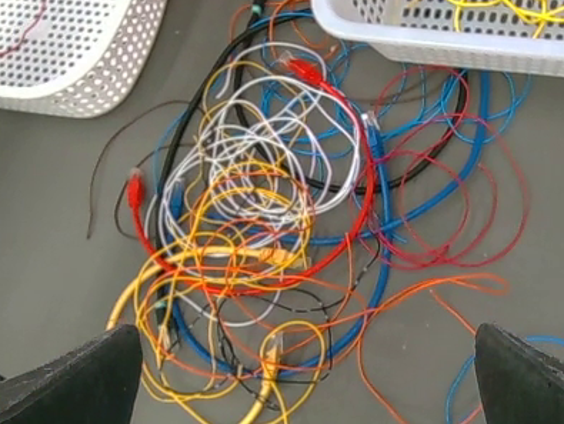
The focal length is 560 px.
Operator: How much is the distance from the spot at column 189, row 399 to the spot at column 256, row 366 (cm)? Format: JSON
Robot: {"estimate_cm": 6.2}
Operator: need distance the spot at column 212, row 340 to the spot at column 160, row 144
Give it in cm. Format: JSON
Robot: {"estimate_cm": 20.1}
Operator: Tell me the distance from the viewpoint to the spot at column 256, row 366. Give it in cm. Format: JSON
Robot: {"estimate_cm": 45.2}
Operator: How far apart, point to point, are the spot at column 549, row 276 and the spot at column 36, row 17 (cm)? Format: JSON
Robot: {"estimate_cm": 59.7}
